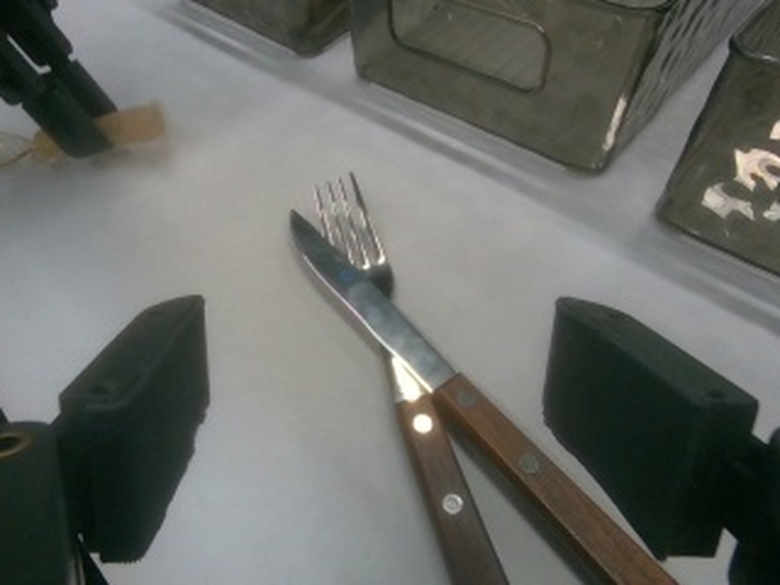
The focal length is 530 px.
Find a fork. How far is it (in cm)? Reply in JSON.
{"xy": [430, 439], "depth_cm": 17.3}
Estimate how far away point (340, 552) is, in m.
0.17
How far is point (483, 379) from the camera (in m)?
0.19
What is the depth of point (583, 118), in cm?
21.9
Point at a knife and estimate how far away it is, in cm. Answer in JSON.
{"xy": [608, 549], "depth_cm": 14.6}
